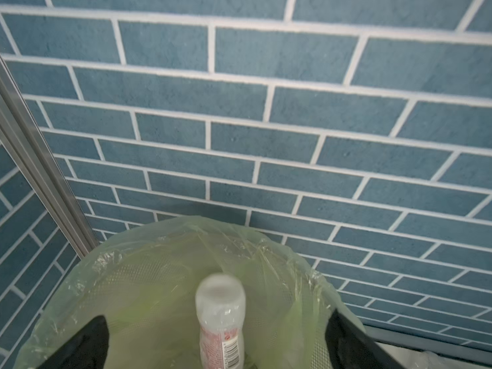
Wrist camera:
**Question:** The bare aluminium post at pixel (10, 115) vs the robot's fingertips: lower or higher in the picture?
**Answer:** higher

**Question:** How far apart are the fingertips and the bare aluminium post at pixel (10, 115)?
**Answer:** approximately 34.0 centimeters

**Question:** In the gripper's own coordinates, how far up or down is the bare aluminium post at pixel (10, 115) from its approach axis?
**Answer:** up: 4.8 centimeters

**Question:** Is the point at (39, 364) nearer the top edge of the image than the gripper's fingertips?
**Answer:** no

